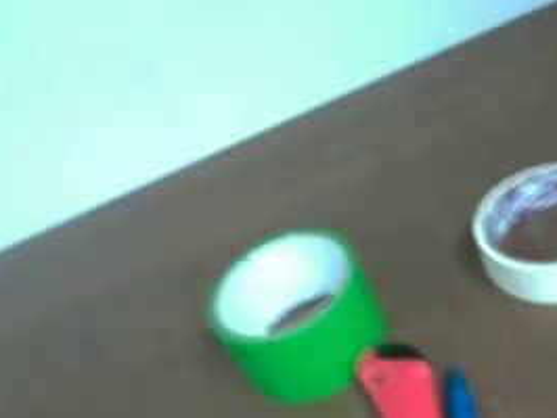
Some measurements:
From the image, the width of the green tape roll at [310, 287] is estimated at 8.0 centimeters.
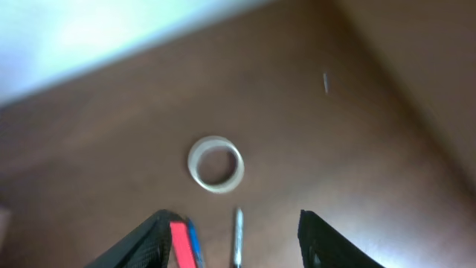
From the image, the width of the white tape roll at [212, 142] is estimated at 11.1 centimeters.
